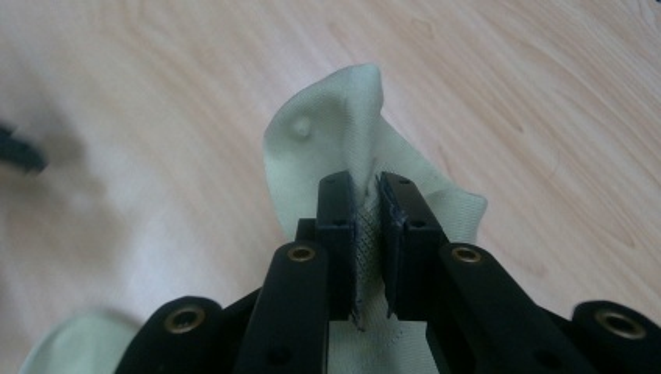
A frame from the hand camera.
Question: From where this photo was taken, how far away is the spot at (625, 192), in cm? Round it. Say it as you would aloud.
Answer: twenty-three centimetres

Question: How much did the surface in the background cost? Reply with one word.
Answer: Unknown

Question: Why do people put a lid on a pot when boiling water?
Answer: A lid keeps the heat in, so the water boils sooner.

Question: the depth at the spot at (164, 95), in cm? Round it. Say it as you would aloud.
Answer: twenty-one centimetres

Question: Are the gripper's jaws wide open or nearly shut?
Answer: The jaws are nearly shut.

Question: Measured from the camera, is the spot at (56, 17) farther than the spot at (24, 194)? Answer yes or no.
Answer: yes

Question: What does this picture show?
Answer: A black two-fingered gripper is pinching a piece of pale green fabric above a light wood-grain surface.

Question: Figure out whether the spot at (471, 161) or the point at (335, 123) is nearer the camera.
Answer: the point at (335, 123)

